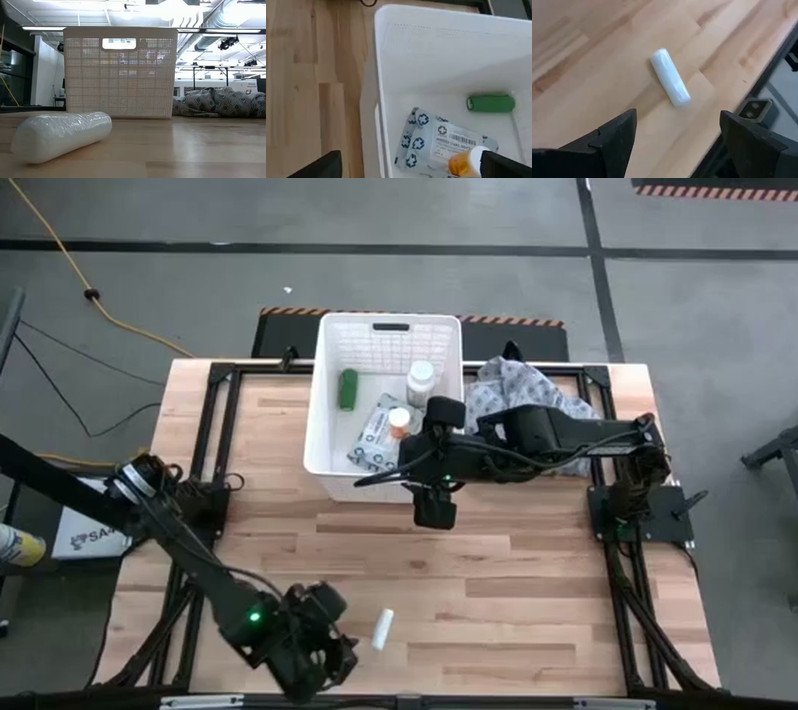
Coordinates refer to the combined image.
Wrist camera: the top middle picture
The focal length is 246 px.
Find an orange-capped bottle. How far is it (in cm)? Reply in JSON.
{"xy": [467, 161], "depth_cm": 36.1}
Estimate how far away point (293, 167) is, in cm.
39.4
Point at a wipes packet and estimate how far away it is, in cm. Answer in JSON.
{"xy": [437, 147], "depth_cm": 42.1}
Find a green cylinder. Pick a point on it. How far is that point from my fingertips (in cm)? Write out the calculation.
Where the fingertips would meet: pixel (415, 159), depth: about 10.9 cm
Green cylinder: pixel (491, 101), depth: about 51.3 cm
Forward = object depth - fingertip depth = 51.3 - 10.9 = 40.4 cm
Right of the fingertips: about 19.8 cm
Down from the fingertips: about -5.1 cm
Total distance = sqrt(forward^2 + right^2 + down^2) = sqrt(40.4^2 + 19.8^2 + (-5.1)^2) = 45.3 cm
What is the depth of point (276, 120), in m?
0.41
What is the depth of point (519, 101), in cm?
52.0
